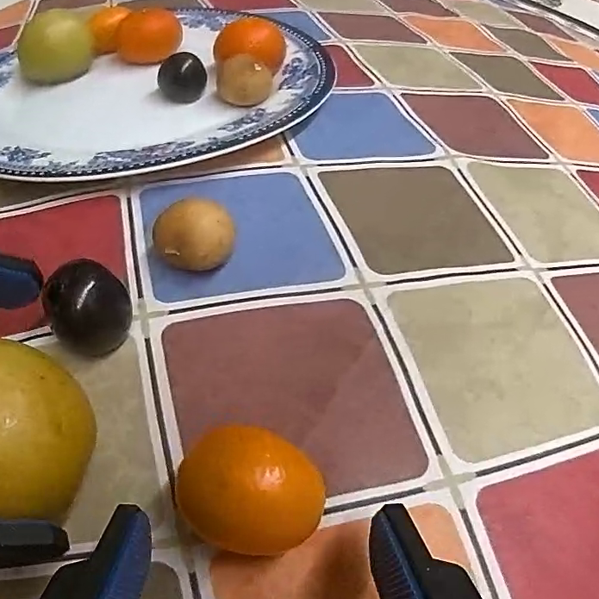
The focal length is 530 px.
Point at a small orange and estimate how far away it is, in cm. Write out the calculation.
Location: (249, 494)
Endpoints: (185, 456), (314, 529)
Apparent size = sqrt((314 - 185)**2 + (529 - 456)**2) = 148 px
Real size ~ 3.4 cm
Depth = focal length * real size / apparent size = 530 * 3.4 / 148 = 12.2 cm
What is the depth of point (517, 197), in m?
0.218
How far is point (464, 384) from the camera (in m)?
0.162
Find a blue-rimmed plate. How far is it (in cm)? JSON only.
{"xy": [101, 124], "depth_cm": 23.7}
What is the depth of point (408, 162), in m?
0.227
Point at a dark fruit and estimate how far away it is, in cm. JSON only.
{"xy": [86, 299], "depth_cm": 14.7}
